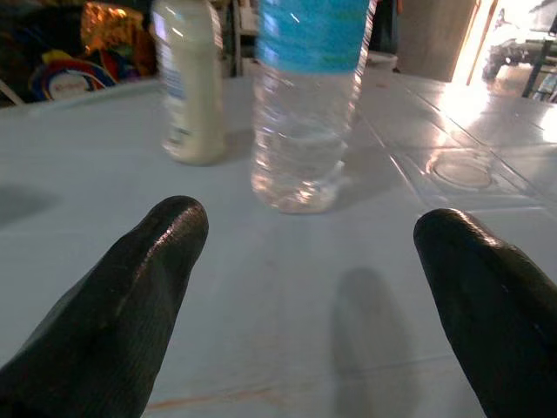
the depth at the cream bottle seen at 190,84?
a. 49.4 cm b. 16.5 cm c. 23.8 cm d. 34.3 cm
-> c. 23.8 cm
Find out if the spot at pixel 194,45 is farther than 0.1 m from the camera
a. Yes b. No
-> a. Yes
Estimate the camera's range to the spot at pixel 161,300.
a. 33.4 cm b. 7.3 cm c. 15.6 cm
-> b. 7.3 cm
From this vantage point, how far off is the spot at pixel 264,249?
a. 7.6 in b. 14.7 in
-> a. 7.6 in
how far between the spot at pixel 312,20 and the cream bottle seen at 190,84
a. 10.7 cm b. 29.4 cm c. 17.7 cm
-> a. 10.7 cm
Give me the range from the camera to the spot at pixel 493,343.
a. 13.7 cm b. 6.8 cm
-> b. 6.8 cm
